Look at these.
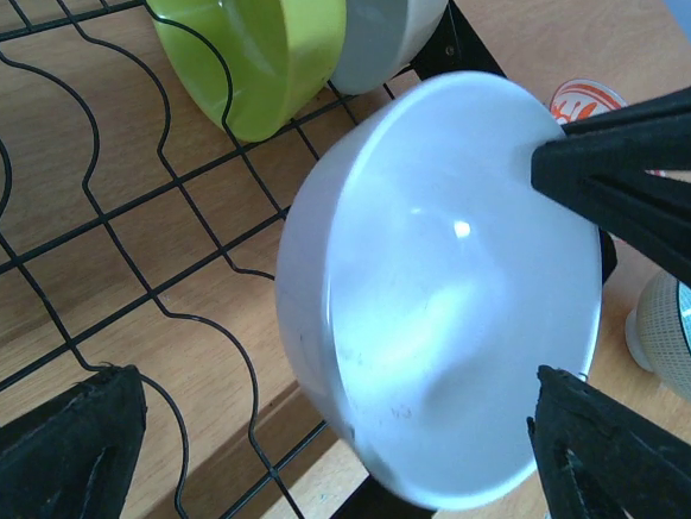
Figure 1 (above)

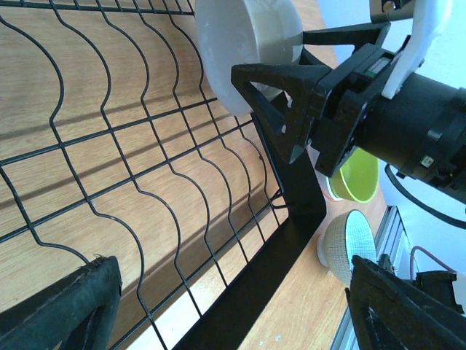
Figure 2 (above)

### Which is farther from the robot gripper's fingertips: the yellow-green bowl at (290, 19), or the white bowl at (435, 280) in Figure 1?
The yellow-green bowl.

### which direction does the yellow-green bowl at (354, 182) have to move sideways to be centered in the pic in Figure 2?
Left.

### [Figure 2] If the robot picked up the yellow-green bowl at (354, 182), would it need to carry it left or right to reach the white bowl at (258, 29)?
Left.

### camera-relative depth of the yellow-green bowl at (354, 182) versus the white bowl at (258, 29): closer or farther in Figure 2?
Farther.

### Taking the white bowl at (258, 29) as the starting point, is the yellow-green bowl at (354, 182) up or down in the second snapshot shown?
Down.

